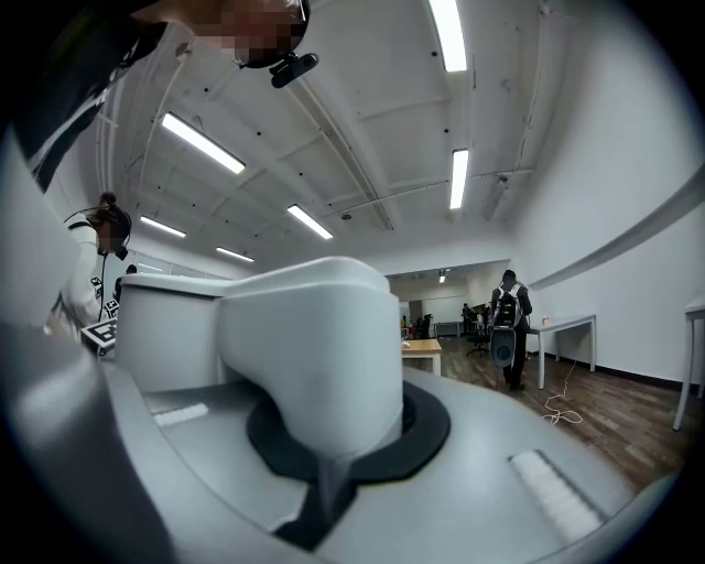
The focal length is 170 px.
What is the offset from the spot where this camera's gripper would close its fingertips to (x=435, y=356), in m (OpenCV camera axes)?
(0.639, 0.584, 1.088)

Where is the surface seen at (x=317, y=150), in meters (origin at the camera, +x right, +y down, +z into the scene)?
(-0.588, -1.902, 2.097)

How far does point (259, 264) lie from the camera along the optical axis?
18.951 ft

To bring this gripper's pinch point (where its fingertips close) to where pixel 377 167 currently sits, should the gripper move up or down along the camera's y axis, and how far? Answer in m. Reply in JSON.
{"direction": "up", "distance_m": 1.764}

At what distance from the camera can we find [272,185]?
2.759m

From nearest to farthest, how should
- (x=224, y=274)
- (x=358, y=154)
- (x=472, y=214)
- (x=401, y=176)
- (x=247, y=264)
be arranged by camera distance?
(x=358, y=154)
(x=401, y=176)
(x=472, y=214)
(x=224, y=274)
(x=247, y=264)

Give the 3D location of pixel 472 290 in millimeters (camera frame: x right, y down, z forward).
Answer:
(3659, 409, 4682)

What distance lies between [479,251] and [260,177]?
4545 millimetres

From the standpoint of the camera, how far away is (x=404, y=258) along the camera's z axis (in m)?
3.662

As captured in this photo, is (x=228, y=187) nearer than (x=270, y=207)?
Yes

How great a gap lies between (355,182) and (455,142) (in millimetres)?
1632

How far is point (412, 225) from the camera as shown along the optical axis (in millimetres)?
3742

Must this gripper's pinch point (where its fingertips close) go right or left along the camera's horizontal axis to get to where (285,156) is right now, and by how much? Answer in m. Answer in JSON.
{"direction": "left", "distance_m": 1.116}

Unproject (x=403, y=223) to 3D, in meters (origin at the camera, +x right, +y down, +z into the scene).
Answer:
(1.124, -1.315, 3.828)

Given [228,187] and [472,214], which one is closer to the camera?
[228,187]

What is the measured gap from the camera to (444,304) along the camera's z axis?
5.093 m

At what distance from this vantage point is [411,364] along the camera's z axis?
3.280 meters

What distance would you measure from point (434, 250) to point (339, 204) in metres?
2.268

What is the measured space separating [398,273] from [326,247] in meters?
2.176

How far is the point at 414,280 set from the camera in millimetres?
5548

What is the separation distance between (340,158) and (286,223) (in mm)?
2513

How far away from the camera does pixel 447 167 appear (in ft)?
7.147

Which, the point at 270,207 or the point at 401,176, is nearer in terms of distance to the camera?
the point at 401,176

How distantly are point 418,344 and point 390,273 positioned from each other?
2.325m

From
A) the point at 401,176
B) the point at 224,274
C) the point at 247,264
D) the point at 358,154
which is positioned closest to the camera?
the point at 358,154

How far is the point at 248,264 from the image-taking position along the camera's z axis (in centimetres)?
528.8

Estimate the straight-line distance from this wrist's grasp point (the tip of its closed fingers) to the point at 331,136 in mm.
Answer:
2543
